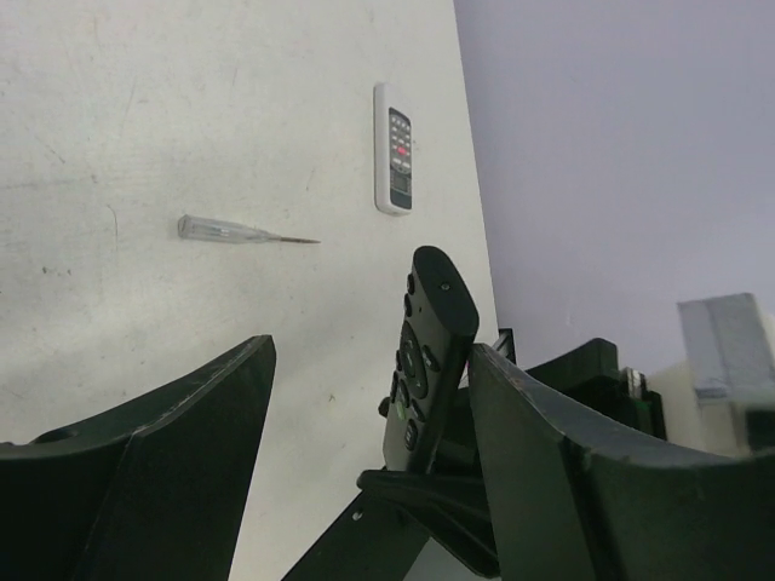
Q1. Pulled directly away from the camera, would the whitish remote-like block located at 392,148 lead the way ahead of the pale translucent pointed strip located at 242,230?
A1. Yes

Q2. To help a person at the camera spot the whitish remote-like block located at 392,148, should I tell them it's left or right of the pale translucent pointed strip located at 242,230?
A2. Right

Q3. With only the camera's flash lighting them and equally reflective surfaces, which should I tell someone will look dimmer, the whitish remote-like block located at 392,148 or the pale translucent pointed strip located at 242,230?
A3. The whitish remote-like block

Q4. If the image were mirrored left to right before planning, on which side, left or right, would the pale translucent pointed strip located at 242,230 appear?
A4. Right

